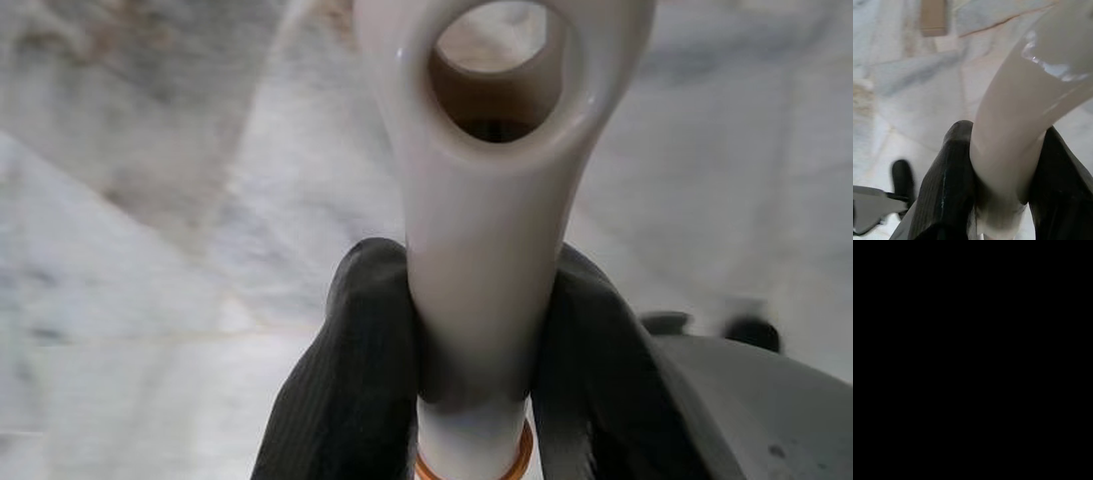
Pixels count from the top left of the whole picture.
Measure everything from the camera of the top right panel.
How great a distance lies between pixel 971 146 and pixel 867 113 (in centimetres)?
74.2

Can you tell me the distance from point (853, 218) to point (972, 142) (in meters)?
0.43

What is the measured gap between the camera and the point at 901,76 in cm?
70.3

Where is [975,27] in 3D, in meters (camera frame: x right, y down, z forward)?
(0.009, -0.320, 0.697)

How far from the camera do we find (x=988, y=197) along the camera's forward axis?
6.5 cm

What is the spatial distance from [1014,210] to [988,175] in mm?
20

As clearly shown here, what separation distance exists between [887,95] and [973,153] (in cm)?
71.6

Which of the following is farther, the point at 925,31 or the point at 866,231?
the point at 925,31

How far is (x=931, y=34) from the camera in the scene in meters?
0.71

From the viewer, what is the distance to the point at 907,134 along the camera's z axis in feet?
2.26

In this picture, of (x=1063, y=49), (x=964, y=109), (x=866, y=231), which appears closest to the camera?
(x=1063, y=49)

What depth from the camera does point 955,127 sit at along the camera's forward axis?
84mm

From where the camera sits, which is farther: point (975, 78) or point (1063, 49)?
point (975, 78)

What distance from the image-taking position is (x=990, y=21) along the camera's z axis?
695 millimetres

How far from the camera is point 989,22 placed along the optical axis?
2.281 ft

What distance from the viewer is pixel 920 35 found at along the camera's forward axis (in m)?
0.71

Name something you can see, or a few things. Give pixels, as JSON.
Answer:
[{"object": "curved cream handle", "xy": [1046, 95]}]

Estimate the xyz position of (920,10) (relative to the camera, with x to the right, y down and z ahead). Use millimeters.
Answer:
(-187, -394, 717)
